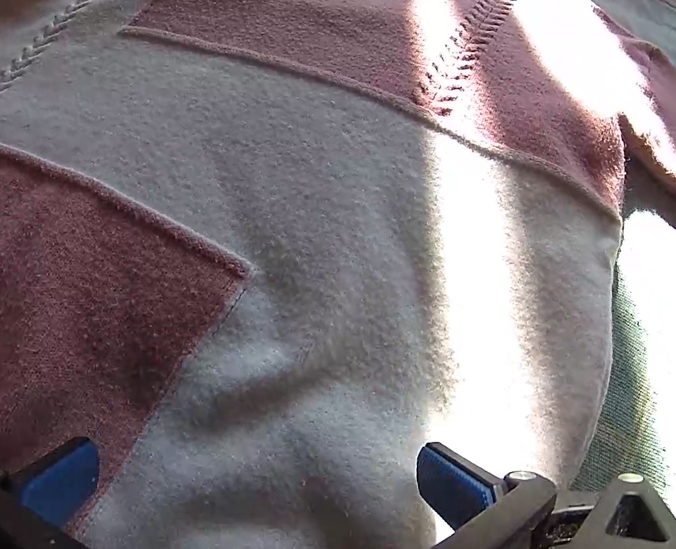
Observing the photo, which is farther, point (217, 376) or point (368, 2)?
point (368, 2)

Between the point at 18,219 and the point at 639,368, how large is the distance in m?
0.274

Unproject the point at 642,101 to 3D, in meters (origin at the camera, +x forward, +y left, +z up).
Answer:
(0.258, -0.197, 0.114)

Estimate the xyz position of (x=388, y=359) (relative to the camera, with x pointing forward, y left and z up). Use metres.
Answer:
(0.169, -0.018, -0.029)

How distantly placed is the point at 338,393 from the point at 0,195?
17.3 centimetres

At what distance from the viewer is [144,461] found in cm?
14.5

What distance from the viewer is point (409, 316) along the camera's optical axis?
0.177 meters

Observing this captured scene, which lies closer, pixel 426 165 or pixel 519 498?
pixel 519 498

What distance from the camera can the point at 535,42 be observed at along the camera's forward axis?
0.271 m

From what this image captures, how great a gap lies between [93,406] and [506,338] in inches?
5.95

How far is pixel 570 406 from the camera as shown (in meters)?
0.163

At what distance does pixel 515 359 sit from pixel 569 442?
3.7cm

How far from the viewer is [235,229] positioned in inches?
7.28

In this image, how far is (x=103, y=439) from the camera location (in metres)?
0.146

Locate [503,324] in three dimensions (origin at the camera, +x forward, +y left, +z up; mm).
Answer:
(180, -63, -18)

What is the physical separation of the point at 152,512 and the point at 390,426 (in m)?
0.084

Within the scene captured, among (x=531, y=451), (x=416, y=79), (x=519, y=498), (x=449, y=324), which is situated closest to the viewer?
(x=519, y=498)

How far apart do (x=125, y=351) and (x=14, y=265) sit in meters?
0.064

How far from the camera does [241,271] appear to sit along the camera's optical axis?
0.177 meters

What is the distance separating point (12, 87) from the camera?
22.1 cm

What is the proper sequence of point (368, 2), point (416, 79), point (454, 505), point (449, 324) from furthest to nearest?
point (368, 2), point (416, 79), point (449, 324), point (454, 505)

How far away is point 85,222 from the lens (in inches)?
7.01

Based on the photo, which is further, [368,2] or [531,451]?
[368,2]
